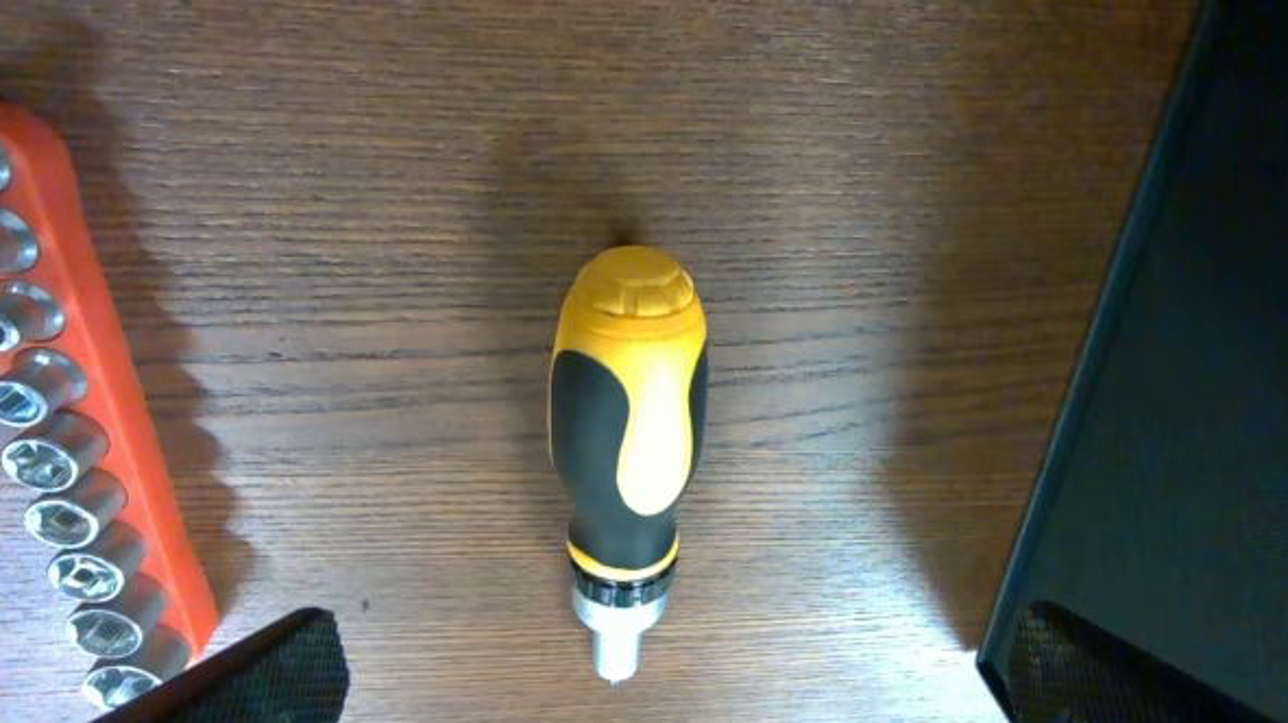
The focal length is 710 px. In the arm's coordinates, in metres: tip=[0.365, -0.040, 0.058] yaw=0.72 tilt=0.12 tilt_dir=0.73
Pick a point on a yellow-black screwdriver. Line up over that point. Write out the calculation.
Yellow-black screwdriver: pixel (628, 371)
Going straight down, the gripper lands at: (652, 483)
Error right in the picture ≈ -0.004 m
Error up in the picture ≈ 0.022 m
Picture right, in the arm's axes = (cos(yaw), sin(yaw)) = (cos(0.72), sin(0.72)) = (0.752, 0.659)
Picture up, in the arm's axes = (-sin(yaw), cos(yaw)) = (-0.659, 0.752)
Move = error right × picture right + error up × picture up = -0.004 × (0.752, 0.659) + 0.022 × (-0.659, 0.752) = (-0.018, 0.014) m
Target = tip + move = (0.365, -0.040) + (-0.018, 0.014) = (0.347, -0.026) m
Distance to move = √((-0.018)² + 0.014²) = 0.023 m
Already lined up (within 0.02 m)? 0.023 ≥ 0.02, so no
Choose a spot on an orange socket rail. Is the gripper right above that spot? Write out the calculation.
Orange socket rail: pixel (38, 197)
Going straight down, the gripper lands at: (652, 483)
Error right in the picture ≈ -0.097 m
Error up in the picture ≈ 0.050 m
Picture right, in the arm's axes = (cos(yaw), sin(yaw)) = (cos(0.72), sin(0.72)) = (0.752, 0.659)
Picture up, in the arm's axes = (-sin(yaw), cos(yaw)) = (-0.659, 0.752)
Move = error right × picture right + error up × picture up = -0.097 × (0.752, 0.659) + 0.050 × (-0.659, 0.752) = (-0.106, -0.026) m
Target = tip + move = (0.365, -0.040) + (-0.106, -0.026) = (0.259, -0.066) m
Distance to move = √((-0.106)² + (-0.026)²) = 0.109 m
Lined up (within 0.02 m)? 0.109 ≥ 0.02, so no
